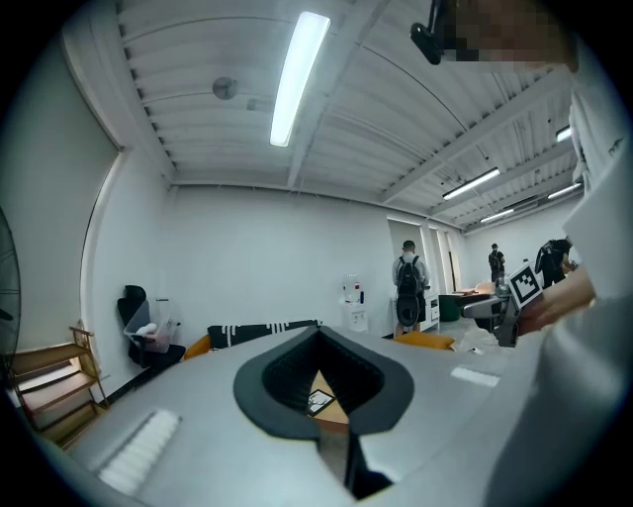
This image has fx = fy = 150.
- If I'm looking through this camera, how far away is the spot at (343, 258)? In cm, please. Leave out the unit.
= 248.2
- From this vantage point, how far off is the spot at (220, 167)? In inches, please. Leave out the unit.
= 72.9
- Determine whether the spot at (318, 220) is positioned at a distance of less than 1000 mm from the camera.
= Nope.
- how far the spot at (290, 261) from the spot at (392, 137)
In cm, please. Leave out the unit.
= 221.5
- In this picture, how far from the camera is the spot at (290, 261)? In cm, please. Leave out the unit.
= 217.6
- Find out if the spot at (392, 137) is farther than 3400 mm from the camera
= Nope.
